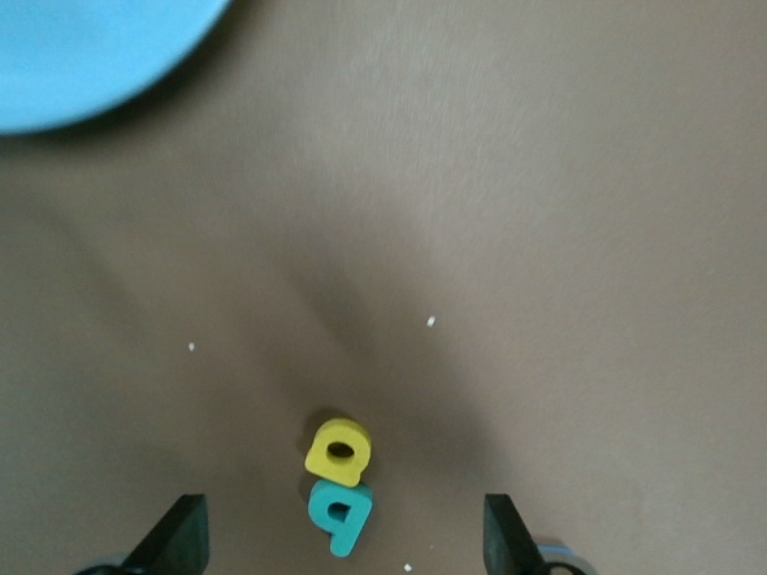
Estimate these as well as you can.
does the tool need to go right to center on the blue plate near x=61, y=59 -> No
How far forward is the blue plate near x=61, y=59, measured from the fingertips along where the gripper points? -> 0.7 inches
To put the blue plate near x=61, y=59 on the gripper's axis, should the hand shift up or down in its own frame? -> Up
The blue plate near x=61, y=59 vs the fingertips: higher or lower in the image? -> Higher
